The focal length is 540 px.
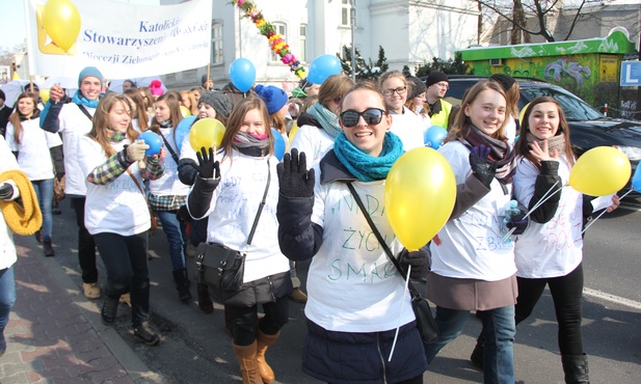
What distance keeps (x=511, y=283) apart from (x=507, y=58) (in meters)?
16.8

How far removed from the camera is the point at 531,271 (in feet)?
10.5

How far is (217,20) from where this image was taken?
2764 centimetres

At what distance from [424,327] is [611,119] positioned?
804cm

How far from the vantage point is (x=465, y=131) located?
10.2 feet

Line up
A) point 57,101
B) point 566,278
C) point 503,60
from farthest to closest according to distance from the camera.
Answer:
point 503,60 → point 57,101 → point 566,278

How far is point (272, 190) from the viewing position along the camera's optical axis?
3318 mm

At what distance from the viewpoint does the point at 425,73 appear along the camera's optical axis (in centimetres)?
1505

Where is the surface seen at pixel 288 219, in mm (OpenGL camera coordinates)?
(-123, -105, -2078)

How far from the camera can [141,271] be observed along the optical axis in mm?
4195

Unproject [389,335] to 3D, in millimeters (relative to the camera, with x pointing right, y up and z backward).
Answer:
(294, -616, -2334)

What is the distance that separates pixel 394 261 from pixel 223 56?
27.2 meters

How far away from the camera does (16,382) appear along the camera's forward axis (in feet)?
11.6

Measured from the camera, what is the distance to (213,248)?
322cm

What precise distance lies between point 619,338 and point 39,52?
243 inches

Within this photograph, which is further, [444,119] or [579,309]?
[444,119]

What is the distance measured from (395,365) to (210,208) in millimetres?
1468

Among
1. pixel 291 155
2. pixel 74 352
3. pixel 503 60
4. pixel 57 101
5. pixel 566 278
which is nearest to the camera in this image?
pixel 291 155

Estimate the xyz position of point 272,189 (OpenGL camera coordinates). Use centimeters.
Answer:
(-29, 2, -332)

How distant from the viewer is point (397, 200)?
2.13 metres

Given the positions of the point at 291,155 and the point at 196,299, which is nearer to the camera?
the point at 291,155

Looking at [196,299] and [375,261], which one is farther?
[196,299]

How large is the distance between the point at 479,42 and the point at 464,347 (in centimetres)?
3143
